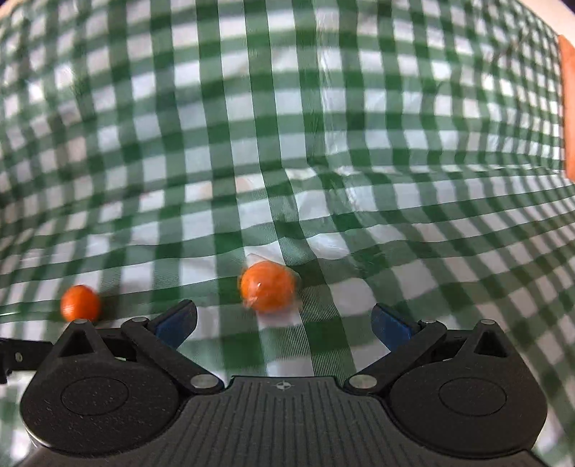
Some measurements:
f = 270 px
Say whether the spot at (295, 359) sits closer to the lens than the spot at (475, 199) does. Reply YES or NO.
YES

By what amount is the spot at (191, 66) deeper than the spot at (410, 289) (cm)?
About 6.8 centimetres.

What's the depth of the spot at (352, 196) in this frame (cm)?
Around 27.9 centimetres.

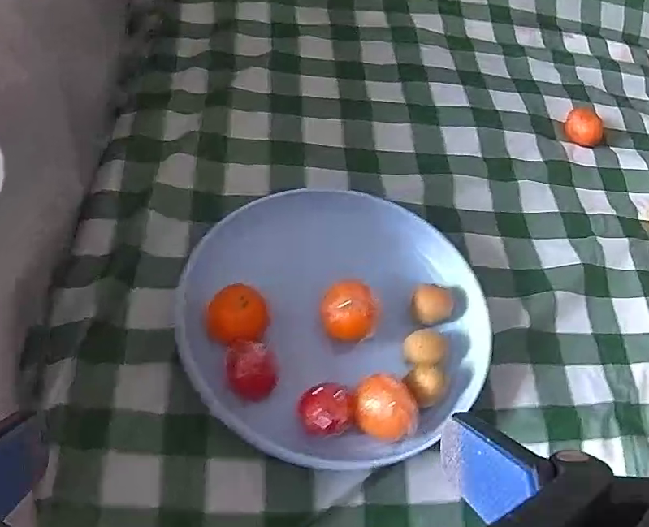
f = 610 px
Say whether the spot at (300, 343) sits closer to the lens than the spot at (147, 511) does. Reply YES or NO.
NO

By what amount is the spot at (193, 115) deeper than the spot at (162, 429) (cm)?
About 15.0 centimetres.

What's the depth of the spot at (186, 53) in this frame (cm)?
Around 52.4 centimetres.

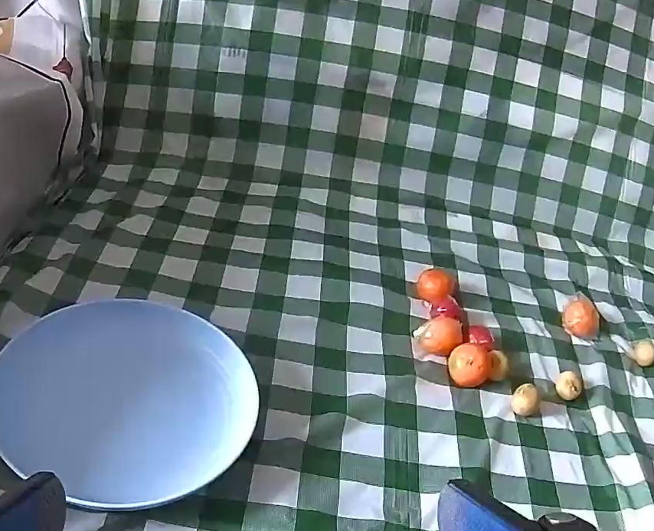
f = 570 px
By what amount is the spot at (490, 76) deeper than the spot at (572, 447) (cm)?
About 22.8 centimetres.

What's the depth of the spot at (348, 129) in this frame (cm)?
Around 70.0 centimetres.

